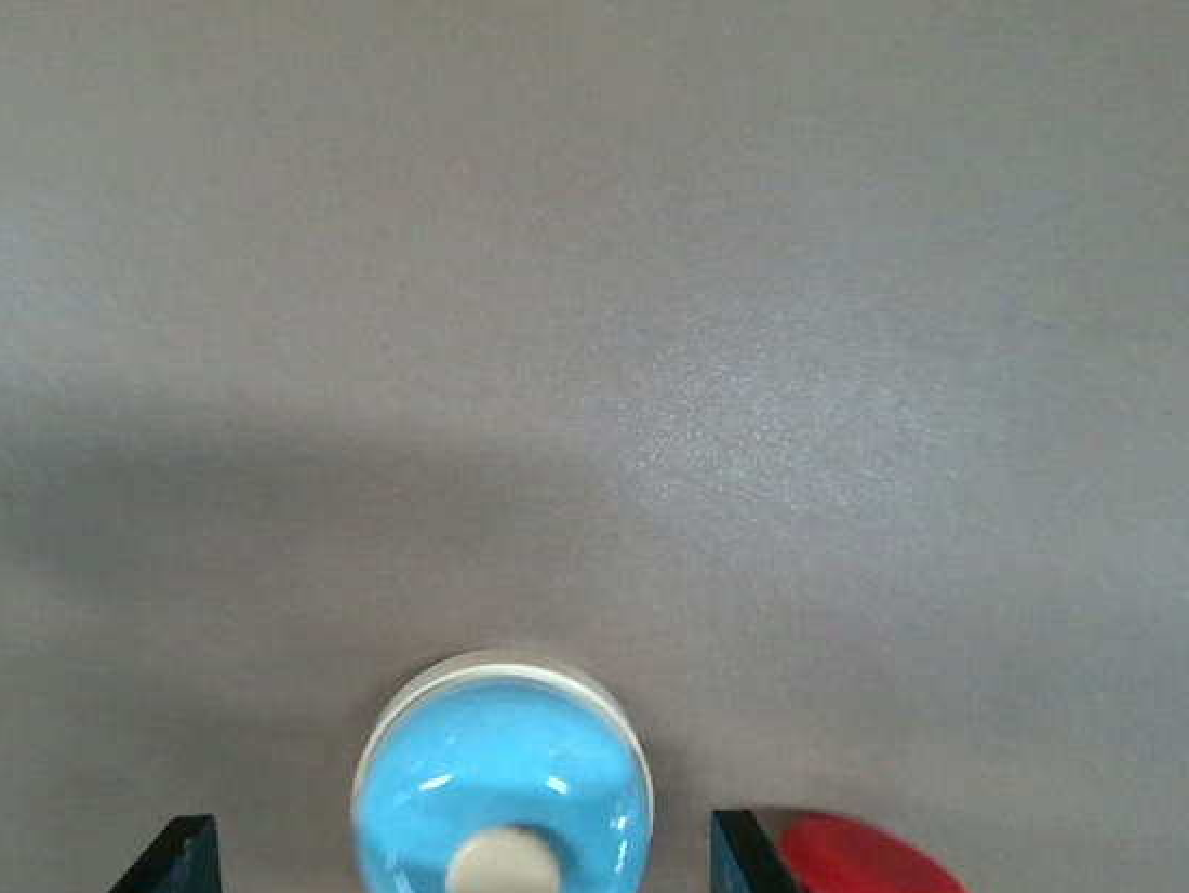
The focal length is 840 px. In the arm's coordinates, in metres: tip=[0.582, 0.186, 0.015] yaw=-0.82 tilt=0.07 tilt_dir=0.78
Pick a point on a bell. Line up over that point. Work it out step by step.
Bell: at (504, 811)
Going straight down, the gripper lands at: (464, 826)
Gap right in the image ≈ 0.007 m
Gap up in the image ≈ 0.009 m
Image right, in the arm's axes = (cos(yaw), sin(yaw)) = (cos(-0.82), sin(-0.82)) = (0.682, -0.731)
Image up, in the arm's axes = (-sin(yaw), cos(yaw)) = (0.731, 0.682)
Move = gap right × image right + gap up × image up = 0.007 × (0.682, -0.731) + 0.009 × (0.731, 0.682) = (0.011, 0.001) m
Target = tip + move = (0.582, 0.186) + (0.011, 0.001) = (0.593, 0.187) m
Length of the move = √(0.011² + 0.001²) = 0.011 m
Lined up to begin with (within 0.02 m)? 0.011 < 0.02, so yes
